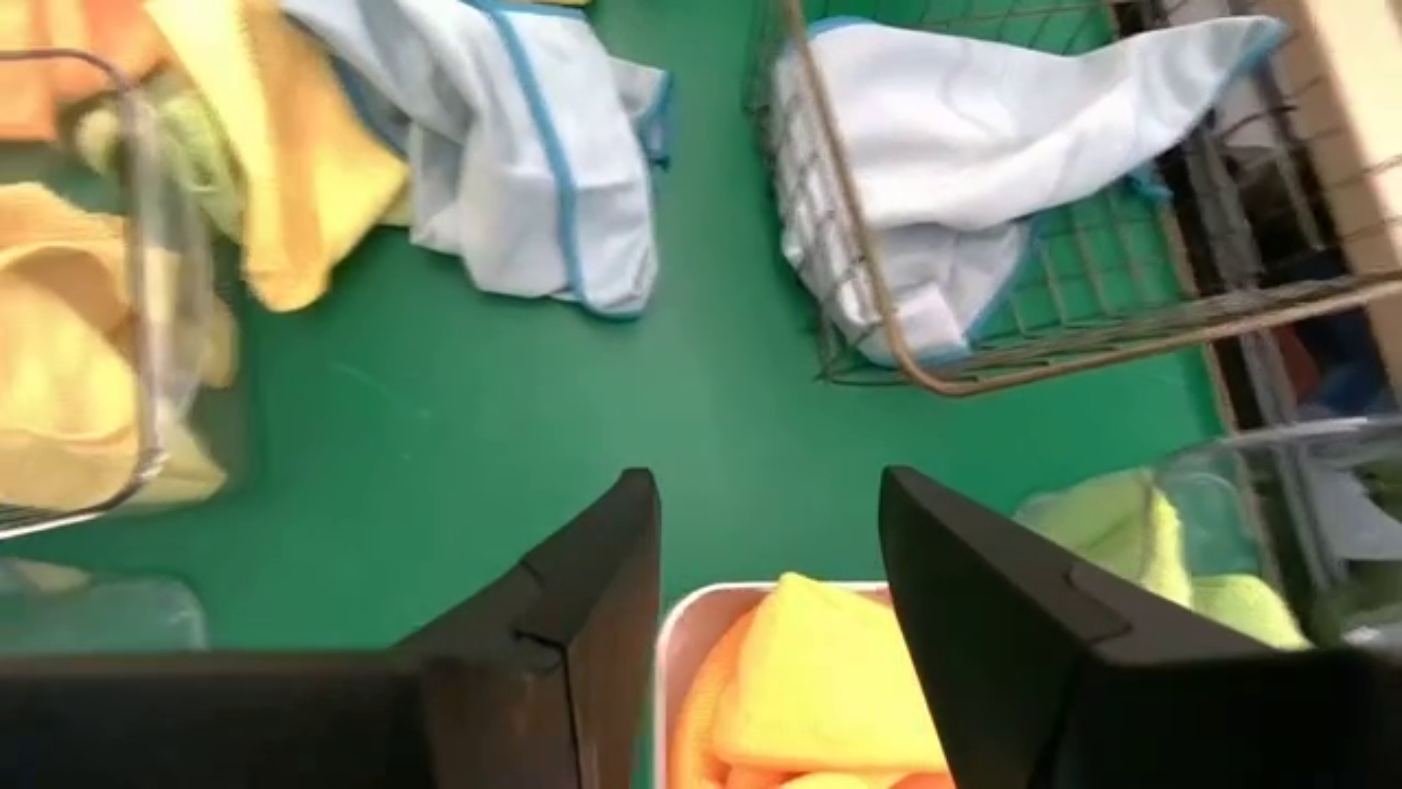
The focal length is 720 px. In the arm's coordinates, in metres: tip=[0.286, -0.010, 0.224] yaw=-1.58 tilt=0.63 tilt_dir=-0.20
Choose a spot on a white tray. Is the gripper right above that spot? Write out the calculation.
White tray: at (684, 608)
Spot straight below the gripper: (652, 560)
Offset right in the picture ≈ 0.006 m
Offset up in the picture ≈ -0.019 m
Picture right, in the arm's axes = (cos(yaw), sin(yaw)) = (cos(-1.58), sin(-1.58)) = (-0.009, -1.000)
Picture up, in the arm's axes = (-sin(yaw), cos(yaw)) = (1.000, -0.009)
Move = offset right × picture right + offset up × picture up = 0.006 × (-0.009, -1.000) + (-0.019) × (1.000, -0.009) = (-0.019, -0.006) m
Target = tip + move = (0.286, -0.010) + (-0.019, -0.006) = (0.267, -0.016) m
Length of the move = √((-0.019)² + (-0.006)²) = 0.01992 m
Lined up (within 0.02 m)? 0.01992 < 0.02, so yes
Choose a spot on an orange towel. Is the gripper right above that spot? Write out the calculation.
Orange towel: at (800, 684)
Spot straight below the gripper: (652, 560)
Offset right in the picture ≈ 0.045 m
Offset up in the picture ≈ -0.044 m
Picture right, in the arm's axes = (cos(yaw), sin(yaw)) = (cos(-1.58), sin(-1.58)) = (-0.009, -1.000)
Picture up, in the arm's axes = (-sin(yaw), cos(yaw)) = (1.000, -0.009)
Move = offset right × picture right + offset up × picture up = 0.045 × (-0.009, -1.000) + (-0.044) × (1.000, -0.009) = (-0.044, -0.045) m
Target = tip + move = (0.286, -0.010) + (-0.044, -0.045) = (0.242, -0.055) m
Length of the move = √((-0.044)² + (-0.045)²) = 0.063 m
Lined up (within 0.02 m)? 0.063 ≥ 0.02, so no
